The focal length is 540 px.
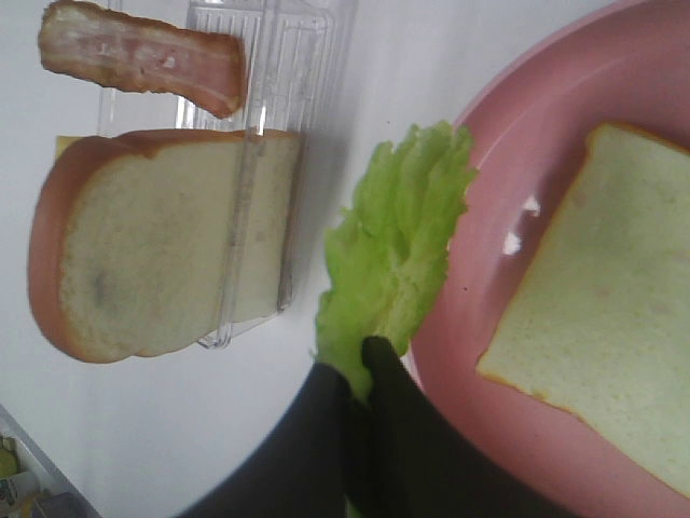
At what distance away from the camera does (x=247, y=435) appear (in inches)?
13.81

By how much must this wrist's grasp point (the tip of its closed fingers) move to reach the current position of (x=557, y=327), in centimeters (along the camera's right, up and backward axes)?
(7.7, 0.0, -7.5)

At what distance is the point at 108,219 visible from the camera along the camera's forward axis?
20.5 cm

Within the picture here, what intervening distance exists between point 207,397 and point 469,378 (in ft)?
0.686

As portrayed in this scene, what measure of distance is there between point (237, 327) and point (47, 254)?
0.374ft

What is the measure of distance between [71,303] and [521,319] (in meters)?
0.169

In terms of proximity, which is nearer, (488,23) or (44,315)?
(44,315)

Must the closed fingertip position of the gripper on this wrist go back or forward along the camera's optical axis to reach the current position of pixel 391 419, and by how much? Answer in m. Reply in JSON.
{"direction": "back", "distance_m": 0.036}

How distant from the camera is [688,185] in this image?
0.171 m

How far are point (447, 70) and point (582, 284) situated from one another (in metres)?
0.113

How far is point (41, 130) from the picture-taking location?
478 millimetres

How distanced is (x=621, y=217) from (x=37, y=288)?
21.0cm

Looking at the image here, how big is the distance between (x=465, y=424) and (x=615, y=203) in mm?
108

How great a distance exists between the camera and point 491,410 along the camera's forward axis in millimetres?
231

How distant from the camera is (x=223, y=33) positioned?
32.4 centimetres

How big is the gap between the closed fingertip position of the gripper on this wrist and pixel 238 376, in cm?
24.8

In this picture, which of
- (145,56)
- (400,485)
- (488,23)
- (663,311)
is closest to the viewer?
(400,485)

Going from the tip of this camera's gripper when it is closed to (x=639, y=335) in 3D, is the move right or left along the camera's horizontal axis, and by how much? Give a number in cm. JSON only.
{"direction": "right", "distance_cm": 9.7}

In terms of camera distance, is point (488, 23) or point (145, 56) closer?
point (488, 23)

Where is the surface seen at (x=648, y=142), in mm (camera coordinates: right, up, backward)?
(99, 32, -179)

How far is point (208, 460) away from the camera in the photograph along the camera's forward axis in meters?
0.379

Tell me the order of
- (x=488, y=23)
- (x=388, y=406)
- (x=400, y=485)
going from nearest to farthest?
1. (x=400, y=485)
2. (x=388, y=406)
3. (x=488, y=23)

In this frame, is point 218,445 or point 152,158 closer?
point 152,158

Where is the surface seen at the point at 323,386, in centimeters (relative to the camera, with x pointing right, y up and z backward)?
(-0.4, -2.6, -9.5)

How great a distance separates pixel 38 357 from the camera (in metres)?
0.526

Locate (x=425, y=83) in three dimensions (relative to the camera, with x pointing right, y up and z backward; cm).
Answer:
(3.7, 7.3, -25.2)

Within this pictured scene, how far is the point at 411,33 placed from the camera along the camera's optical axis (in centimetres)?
25.4
